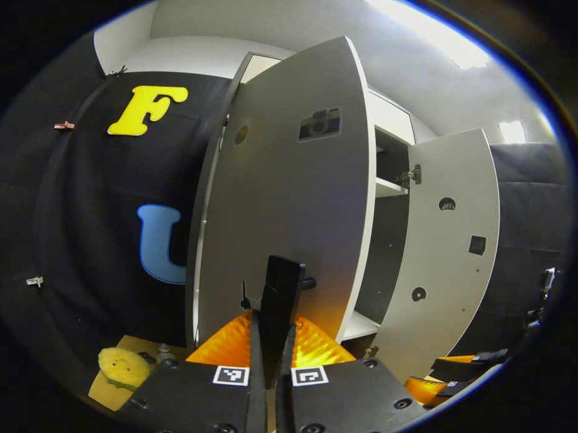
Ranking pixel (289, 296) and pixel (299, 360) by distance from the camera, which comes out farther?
Pixel (289, 296).
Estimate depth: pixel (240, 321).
Roughly 4.1 inches.
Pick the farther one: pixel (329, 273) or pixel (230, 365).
Pixel (329, 273).
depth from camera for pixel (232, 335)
Roughly 3.4 inches.
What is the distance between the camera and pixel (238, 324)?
Roughly 3.9 inches.
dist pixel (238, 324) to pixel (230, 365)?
Roughly 1.7 inches.
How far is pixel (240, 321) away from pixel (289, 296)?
Roughly 1.6 inches.
